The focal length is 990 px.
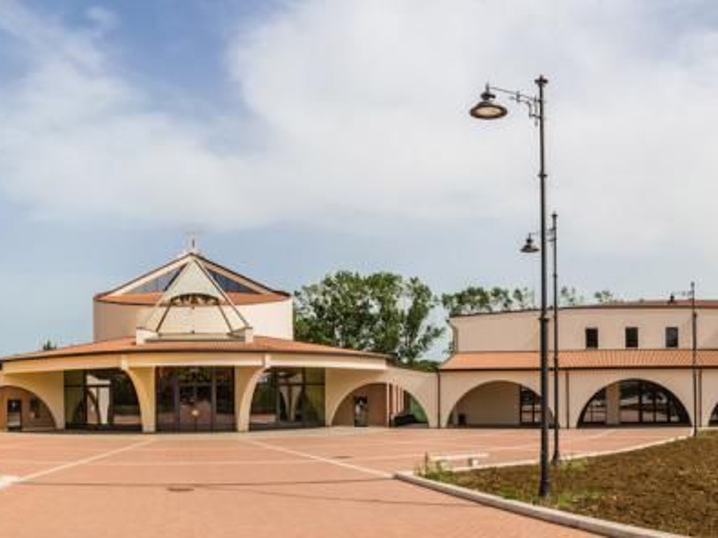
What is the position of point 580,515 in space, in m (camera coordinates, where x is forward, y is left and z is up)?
(14.37, -3.26, -3.63)

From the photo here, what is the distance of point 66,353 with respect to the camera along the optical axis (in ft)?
144

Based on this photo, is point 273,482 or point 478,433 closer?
point 273,482

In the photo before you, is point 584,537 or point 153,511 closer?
point 584,537

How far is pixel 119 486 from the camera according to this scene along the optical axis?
20701mm

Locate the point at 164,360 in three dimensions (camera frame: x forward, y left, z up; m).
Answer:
(40.68, 7.66, -3.66)

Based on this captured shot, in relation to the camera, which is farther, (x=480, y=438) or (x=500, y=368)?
(x=500, y=368)

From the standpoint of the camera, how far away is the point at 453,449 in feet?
100

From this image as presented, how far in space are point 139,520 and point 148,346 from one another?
27.2m

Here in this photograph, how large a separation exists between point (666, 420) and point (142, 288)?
1095 inches

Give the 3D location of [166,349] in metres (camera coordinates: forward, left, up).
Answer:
(40.64, 7.58, -3.22)

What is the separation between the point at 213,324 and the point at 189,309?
1313 millimetres

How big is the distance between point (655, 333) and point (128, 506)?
118 ft

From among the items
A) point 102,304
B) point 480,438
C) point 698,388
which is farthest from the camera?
point 102,304

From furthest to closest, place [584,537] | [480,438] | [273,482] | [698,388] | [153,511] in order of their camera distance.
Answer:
[698,388] > [480,438] > [273,482] > [153,511] > [584,537]

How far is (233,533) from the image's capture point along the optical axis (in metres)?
14.1

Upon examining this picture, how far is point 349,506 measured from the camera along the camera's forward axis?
16.7m

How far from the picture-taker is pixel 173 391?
42.0 meters

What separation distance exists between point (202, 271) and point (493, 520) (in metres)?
33.1

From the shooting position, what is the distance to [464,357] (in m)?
49.7

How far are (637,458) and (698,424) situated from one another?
68.6 ft

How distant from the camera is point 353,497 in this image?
17872 mm

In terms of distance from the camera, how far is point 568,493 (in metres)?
16.8
